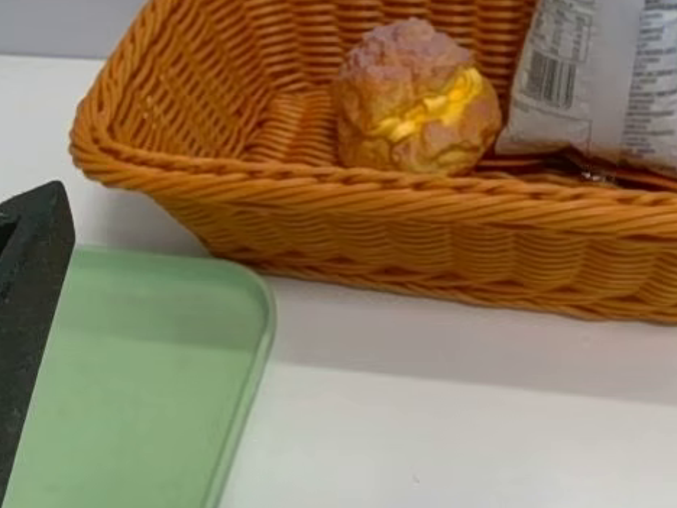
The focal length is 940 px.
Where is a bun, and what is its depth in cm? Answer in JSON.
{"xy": [417, 117], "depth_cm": 41.5}
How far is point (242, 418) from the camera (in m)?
0.362
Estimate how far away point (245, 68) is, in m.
0.480
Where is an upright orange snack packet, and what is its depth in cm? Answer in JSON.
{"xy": [615, 31], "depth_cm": 38.0}
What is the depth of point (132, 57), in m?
0.399
